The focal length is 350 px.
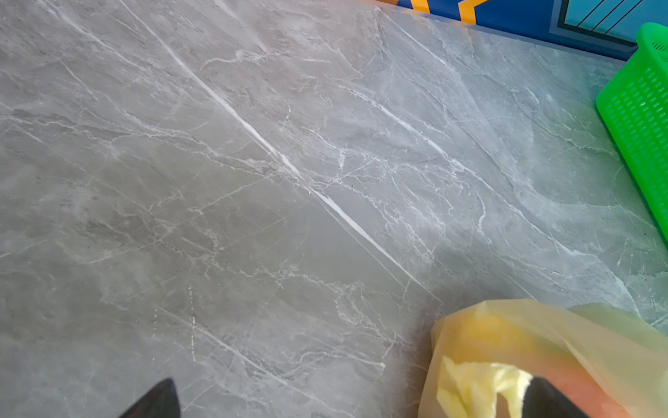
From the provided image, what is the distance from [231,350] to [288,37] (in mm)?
263

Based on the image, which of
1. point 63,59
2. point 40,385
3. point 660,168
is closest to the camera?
point 40,385

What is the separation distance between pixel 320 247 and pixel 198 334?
9.5 centimetres

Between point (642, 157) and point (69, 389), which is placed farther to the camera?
point (642, 157)

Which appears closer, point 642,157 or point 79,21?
point 79,21

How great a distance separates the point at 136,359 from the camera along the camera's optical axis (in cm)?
20.6

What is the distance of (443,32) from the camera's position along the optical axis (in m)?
0.432

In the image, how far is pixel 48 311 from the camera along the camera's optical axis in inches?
7.95

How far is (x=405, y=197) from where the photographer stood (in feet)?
1.021

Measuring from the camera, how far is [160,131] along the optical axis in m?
0.262

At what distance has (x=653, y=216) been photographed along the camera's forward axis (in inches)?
16.88

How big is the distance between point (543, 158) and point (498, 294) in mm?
188

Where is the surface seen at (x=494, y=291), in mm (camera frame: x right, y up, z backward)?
(140, -66, -303)

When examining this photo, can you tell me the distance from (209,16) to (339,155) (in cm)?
16.6

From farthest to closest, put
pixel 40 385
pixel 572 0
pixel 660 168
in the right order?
pixel 572 0
pixel 660 168
pixel 40 385

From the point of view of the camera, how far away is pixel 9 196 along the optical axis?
21.7cm

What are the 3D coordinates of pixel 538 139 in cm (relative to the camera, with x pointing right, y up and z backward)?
(24.7, 7.8, -41.1)

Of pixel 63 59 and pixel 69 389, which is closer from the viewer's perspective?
pixel 69 389

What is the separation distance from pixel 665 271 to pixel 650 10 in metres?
0.414

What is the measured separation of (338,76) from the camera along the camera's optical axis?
34.1 centimetres

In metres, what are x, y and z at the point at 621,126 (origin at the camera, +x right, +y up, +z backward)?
(0.383, 0.102, -0.446)

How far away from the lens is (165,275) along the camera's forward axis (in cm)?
22.7

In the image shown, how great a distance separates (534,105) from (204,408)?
0.463 m
